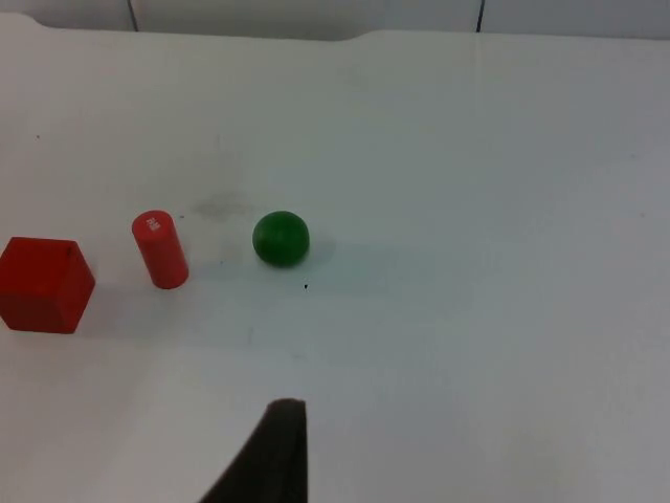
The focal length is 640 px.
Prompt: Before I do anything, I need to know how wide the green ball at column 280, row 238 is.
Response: 0.04 m.

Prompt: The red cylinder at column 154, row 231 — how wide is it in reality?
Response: 0.03 m.

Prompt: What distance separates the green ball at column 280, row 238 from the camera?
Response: 0.49 m.

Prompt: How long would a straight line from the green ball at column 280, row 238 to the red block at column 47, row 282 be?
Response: 0.17 m.

